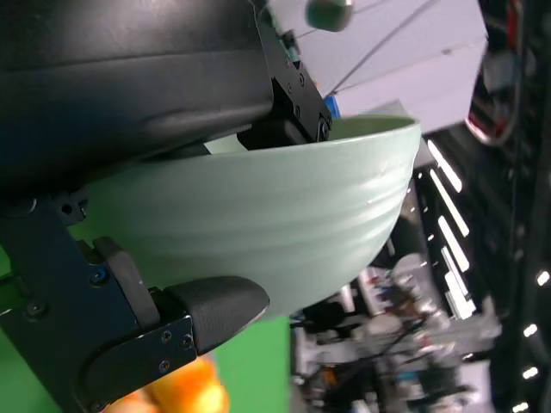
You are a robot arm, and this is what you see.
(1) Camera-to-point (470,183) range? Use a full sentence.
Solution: From the viewpoint of this photo, point (470,183) is 478 centimetres away.
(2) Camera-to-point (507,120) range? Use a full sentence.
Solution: From the viewpoint of this photo, point (507,120) is 384 centimetres away.
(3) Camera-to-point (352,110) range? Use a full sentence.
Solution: From the viewpoint of this photo, point (352,110) is 196 centimetres away.
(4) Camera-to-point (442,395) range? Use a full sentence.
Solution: From the viewpoint of this photo, point (442,395) is 293 centimetres away.
